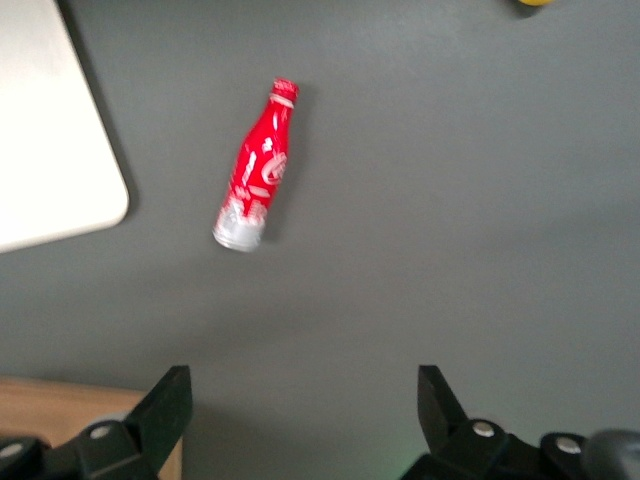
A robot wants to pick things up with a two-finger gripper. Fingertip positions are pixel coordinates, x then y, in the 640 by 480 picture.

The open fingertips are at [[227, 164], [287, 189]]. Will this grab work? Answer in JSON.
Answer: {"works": true}

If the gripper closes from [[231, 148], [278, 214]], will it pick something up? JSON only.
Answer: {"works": true}

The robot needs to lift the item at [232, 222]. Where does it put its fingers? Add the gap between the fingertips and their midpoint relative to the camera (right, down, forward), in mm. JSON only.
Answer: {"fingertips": [[230, 154], [291, 177]], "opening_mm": 73, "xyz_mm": [-71, -84, 434]}

